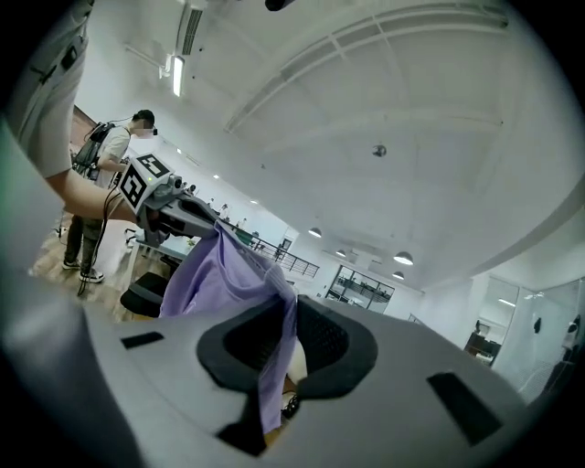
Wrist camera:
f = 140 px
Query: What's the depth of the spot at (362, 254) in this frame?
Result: approx. 5.297 m
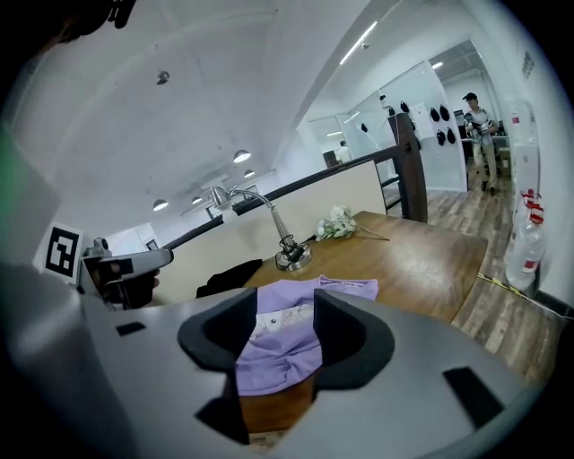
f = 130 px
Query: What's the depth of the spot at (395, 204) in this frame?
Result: approx. 0.893 m
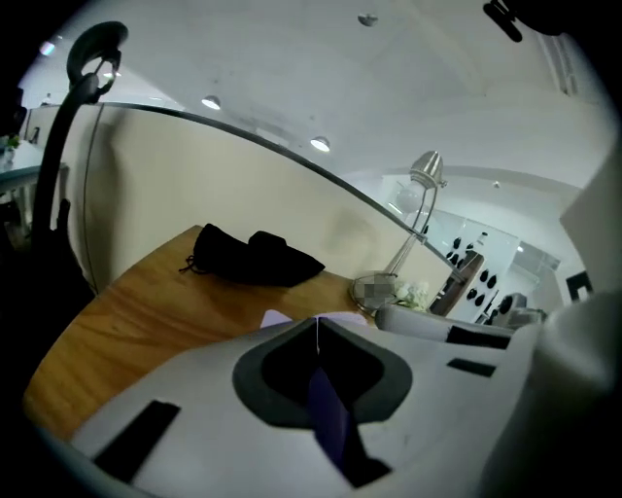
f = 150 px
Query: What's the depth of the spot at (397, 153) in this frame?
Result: approx. 2.156 m
